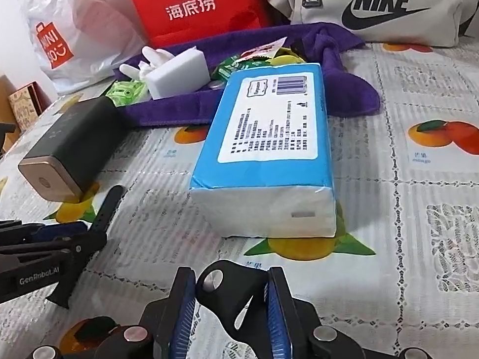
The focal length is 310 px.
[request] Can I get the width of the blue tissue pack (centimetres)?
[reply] approx. 8.7 cm
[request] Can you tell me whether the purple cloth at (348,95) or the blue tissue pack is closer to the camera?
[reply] the blue tissue pack
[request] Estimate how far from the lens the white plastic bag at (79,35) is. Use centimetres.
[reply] approx. 45.5 cm
